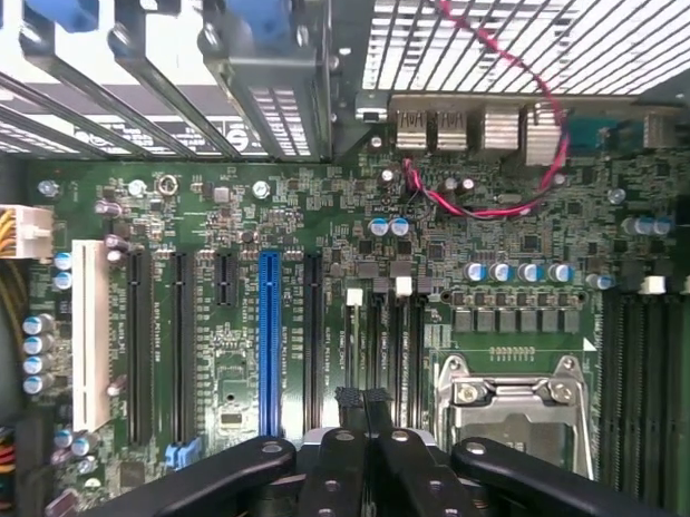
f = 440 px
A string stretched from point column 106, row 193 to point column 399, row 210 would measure 14 cm.
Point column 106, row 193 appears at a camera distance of 21 cm.
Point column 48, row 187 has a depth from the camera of 21 cm.
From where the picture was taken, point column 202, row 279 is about 21 cm away.
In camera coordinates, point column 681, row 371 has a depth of 21 cm.
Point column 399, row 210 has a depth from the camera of 21 cm.
